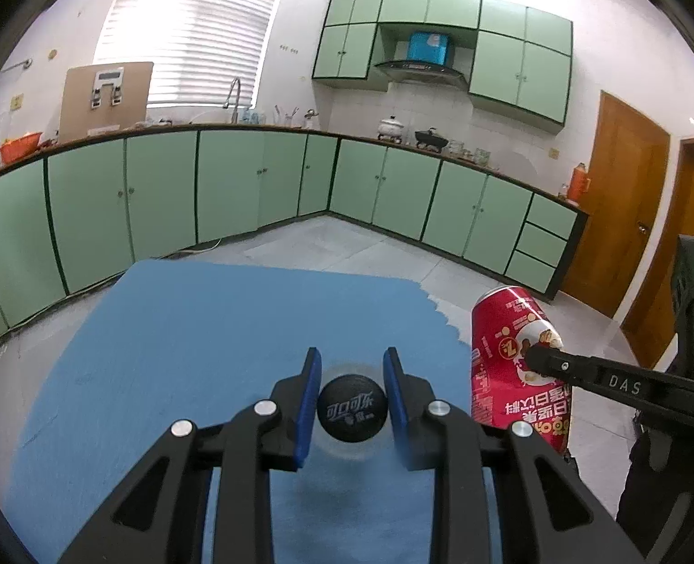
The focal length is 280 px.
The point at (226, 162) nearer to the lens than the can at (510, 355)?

no

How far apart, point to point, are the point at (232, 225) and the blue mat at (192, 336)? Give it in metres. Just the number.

1.54

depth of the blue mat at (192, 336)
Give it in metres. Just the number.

0.30

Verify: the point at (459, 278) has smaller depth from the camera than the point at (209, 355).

no

